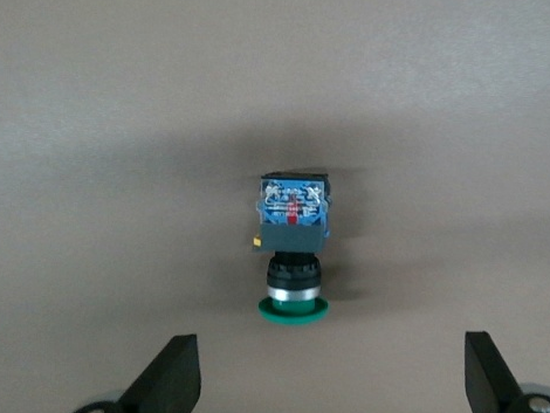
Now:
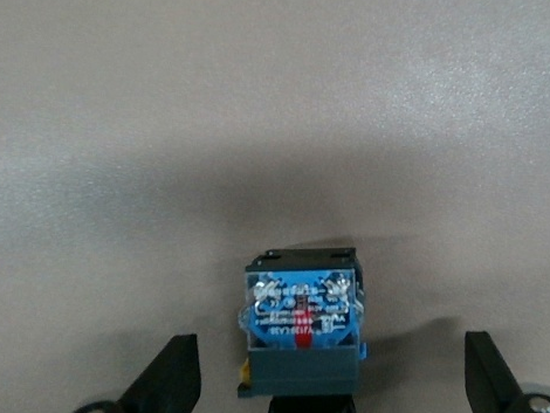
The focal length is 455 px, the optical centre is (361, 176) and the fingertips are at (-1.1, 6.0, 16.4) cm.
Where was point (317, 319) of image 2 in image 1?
[301, 209]
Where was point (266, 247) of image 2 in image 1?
[273, 169]
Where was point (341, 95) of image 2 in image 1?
[337, 81]
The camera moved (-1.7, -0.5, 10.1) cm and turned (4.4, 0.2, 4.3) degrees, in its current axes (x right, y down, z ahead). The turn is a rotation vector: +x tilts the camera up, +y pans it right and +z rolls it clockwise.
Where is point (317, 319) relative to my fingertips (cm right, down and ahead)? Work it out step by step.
In image 1: (301, 209)
Lens distortion: small
With the camera's turn undone = (301, 209) rotated by (-4.4, -0.2, -4.3) degrees = (303, 249)
Parallax in y = 249 - 319 = -70 px
Pixels from centre = 249 - 176 = 73 px
Depth = (focal length * move down - pixels from centre * move ahead) / parallax = (455 * (-0.5) - 73 * 10.1) / (-70) = (-227.5 - 737.3) / (-70) = -964.8 / (-70) = 13.8 cm
Right of the camera = (x - centre x) * depth / focal length = (317 - 361) * 13.8 / 455 = -1.3 cm
Down from the camera = (y - centre y) * depth / focal length = (319 - 176) * 13.8 / 455 = 4.3 cm
From the fingertips = (right, down, depth) - fingertips = (-1.3, 4.3, 13.8) - (-1.1, 6.0, 16.4) = (-0.2, -1.7, -2.6) cm
Would closing now pinch that exact spot? no
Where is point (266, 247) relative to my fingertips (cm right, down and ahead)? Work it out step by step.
In image 1: (273, 169)
Lens distortion: small
With the camera's turn undone = (273, 169) rotated by (-4.4, -0.2, -4.3) degrees = (272, 211)
Parallax in y = 211 - 247 = -36 px
Pixels from centre = 211 - 176 = 35 px
Depth = (focal length * move down - pixels from centre * move ahead) / parallax = (455 * (-0.5) - 35 * 10.1) / (-36) = (-227.5 - 353.5) / (-36) = -581 / (-36) = 16.1 cm
Right of the camera = (x - centre x) * depth / focal length = (266 - 361) * 16.1 / 455 = -3.4 cm
Down from the camera = (y - centre y) * depth / focal length = (247 - 176) * 16.1 / 455 = 2.5 cm
From the fingertips = (right, down, depth) - fingertips = (-3.4, 2.5, 16.1) - (-1.1, 6.0, 16.4) = (-2.3, -3.5, -0.3) cm
Would closing now pinch that exact spot? no
